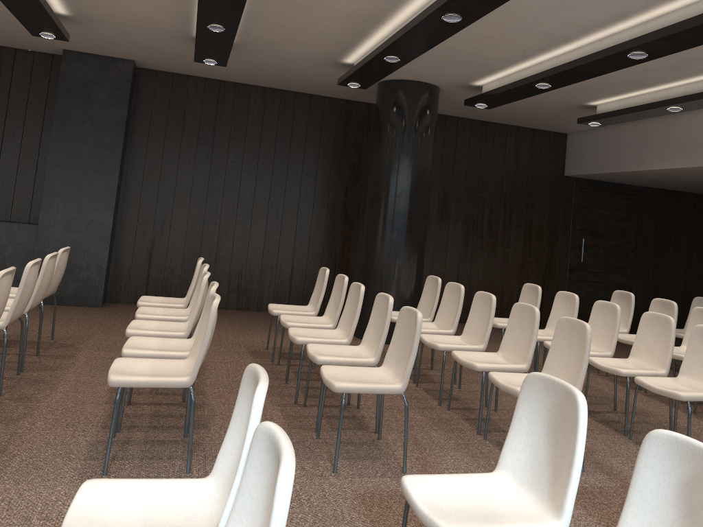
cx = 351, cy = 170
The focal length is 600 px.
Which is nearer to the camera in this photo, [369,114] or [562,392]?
[562,392]

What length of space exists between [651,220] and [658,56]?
6.36 m

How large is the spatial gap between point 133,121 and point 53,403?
4.74 m

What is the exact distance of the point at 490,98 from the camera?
679cm

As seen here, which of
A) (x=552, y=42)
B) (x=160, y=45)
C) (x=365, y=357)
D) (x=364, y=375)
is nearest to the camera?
(x=364, y=375)

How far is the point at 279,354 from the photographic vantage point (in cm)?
558

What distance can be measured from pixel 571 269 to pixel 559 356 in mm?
5989

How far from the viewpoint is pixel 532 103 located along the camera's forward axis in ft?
26.0

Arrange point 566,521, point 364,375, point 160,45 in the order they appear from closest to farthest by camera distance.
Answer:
point 566,521 < point 364,375 < point 160,45

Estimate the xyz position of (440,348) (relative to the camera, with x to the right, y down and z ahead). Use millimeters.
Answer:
(722, 1448, 4884)

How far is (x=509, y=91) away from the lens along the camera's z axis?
638 cm

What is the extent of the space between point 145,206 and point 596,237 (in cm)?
710

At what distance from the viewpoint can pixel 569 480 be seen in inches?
80.3

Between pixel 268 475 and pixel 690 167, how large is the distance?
24.4ft

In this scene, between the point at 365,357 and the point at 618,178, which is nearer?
the point at 365,357

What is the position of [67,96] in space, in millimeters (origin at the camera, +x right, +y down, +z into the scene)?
(-3538, -925, 7500)

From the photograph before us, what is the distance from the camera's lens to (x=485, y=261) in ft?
30.7

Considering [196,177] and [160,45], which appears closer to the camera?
[160,45]

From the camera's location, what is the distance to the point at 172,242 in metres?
8.12

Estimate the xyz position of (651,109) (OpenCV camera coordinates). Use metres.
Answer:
(3.26, -0.66, 6.53)

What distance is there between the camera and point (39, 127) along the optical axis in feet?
25.4

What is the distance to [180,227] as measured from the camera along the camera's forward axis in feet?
26.8

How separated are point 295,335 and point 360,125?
4.65 m
